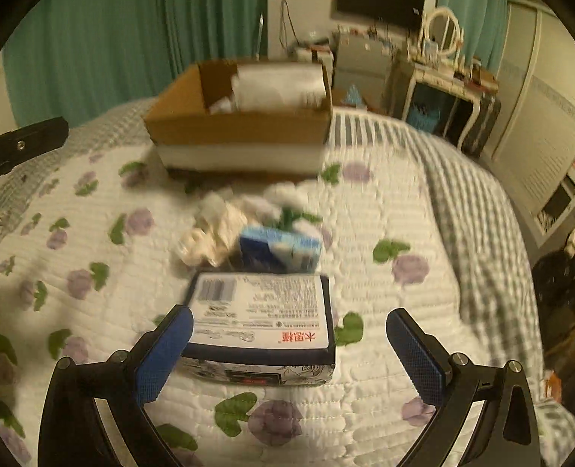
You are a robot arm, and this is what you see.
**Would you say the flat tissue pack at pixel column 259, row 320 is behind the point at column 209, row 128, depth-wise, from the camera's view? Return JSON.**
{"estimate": false}

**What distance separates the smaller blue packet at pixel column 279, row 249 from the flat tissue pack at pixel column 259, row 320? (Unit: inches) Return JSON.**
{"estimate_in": 2.6}

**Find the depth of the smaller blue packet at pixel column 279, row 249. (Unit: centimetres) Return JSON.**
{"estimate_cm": 19.4}

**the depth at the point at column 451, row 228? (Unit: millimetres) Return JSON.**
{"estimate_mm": 242}

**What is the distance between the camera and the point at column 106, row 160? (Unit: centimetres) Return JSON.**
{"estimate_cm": 31.4}

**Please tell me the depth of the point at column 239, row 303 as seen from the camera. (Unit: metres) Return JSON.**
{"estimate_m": 0.159}

